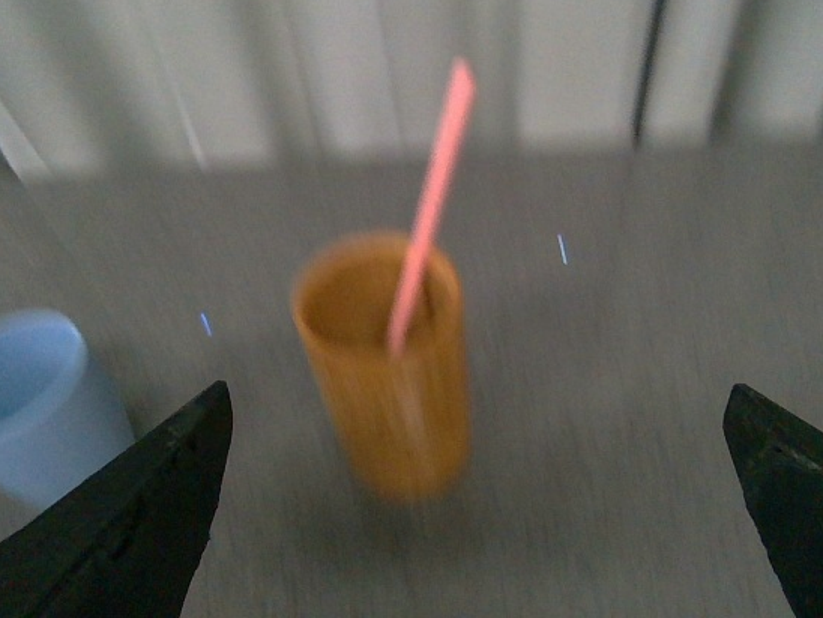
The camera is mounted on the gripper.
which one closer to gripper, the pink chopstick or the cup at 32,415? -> The pink chopstick.
